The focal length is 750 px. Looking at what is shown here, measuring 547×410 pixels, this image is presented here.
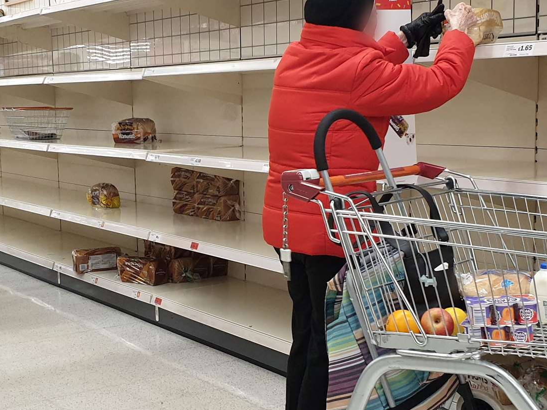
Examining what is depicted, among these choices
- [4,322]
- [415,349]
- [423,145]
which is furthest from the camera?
[4,322]

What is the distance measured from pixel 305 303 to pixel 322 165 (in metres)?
0.82

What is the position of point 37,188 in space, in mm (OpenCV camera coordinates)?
(-2057, -146, 6420)

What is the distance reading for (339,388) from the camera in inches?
76.1

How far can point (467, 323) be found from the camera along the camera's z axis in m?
1.64

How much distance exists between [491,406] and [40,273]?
13.3ft

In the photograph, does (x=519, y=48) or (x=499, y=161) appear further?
(x=499, y=161)

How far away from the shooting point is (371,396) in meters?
1.88

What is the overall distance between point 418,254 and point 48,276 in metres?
4.09

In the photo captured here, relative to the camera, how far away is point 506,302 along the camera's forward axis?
5.27 feet

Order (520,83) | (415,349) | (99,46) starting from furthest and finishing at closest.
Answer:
1. (99,46)
2. (520,83)
3. (415,349)

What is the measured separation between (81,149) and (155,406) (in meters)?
2.14

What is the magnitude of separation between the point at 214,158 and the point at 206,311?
2.65ft

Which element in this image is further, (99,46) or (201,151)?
(99,46)

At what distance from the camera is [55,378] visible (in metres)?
3.47

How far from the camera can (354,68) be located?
7.14 ft

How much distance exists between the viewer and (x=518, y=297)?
1.62 m

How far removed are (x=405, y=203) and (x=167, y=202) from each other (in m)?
2.67

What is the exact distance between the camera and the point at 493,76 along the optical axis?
8.89ft

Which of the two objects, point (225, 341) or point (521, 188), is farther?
point (225, 341)

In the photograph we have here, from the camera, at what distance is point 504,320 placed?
162 cm

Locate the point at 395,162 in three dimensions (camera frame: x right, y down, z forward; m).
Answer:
(0.43, -0.15, 2.69)

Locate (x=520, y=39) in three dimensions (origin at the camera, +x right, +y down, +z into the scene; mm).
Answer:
(942, -632, 2899)
